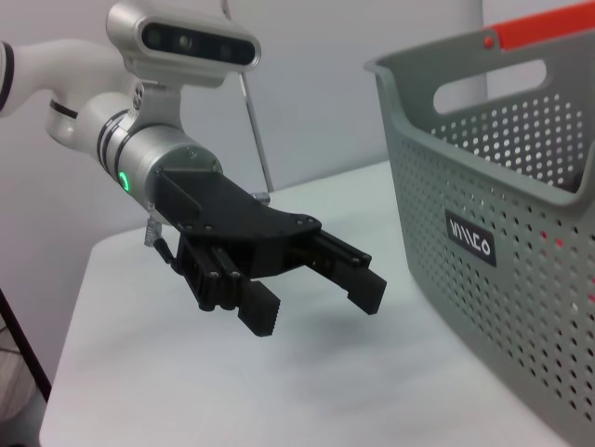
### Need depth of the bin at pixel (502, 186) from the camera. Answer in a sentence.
The depth is 28.8 centimetres.

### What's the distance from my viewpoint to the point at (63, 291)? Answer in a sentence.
The point at (63, 291) sits about 78.1 centimetres away.

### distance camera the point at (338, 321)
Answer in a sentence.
It's about 46.9 centimetres away.

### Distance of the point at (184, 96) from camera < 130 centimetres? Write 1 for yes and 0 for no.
1

